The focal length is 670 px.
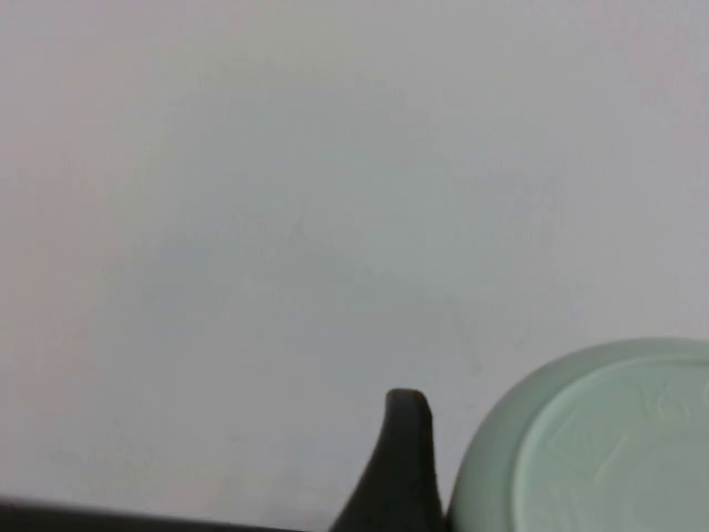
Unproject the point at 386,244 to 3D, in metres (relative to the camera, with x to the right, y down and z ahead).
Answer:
(0.029, -0.028, 0.671)

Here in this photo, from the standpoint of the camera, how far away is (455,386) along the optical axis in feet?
2.446

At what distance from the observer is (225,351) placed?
66.9cm

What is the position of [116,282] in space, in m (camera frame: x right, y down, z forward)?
(-0.218, 0.009, 0.615)

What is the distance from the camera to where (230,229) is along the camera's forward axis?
62.6 cm

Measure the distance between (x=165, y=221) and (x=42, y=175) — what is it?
0.105m

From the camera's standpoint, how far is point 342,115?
0.614 m

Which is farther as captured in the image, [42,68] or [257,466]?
[257,466]

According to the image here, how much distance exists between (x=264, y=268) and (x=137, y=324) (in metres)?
0.128

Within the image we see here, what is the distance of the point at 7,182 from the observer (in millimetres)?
562

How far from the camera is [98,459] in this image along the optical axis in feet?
2.192

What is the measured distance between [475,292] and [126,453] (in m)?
0.388

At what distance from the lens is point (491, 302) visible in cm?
70.8

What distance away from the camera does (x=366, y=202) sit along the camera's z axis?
650 millimetres

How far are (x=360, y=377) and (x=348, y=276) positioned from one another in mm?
119

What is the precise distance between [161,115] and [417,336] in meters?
0.337

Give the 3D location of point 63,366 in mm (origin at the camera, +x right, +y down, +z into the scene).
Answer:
(-270, 86, 626)

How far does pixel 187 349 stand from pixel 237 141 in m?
0.208

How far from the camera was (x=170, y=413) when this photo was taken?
0.675 meters
